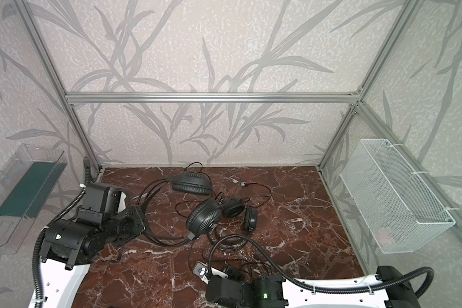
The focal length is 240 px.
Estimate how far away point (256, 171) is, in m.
1.224
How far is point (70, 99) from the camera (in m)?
0.957
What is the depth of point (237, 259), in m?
0.916
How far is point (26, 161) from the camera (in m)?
0.779
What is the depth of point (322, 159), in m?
1.240
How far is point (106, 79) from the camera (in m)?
0.926
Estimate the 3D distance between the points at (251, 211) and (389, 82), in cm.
67.4
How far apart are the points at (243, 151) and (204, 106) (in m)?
0.323
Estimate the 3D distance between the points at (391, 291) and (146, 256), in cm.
75.0
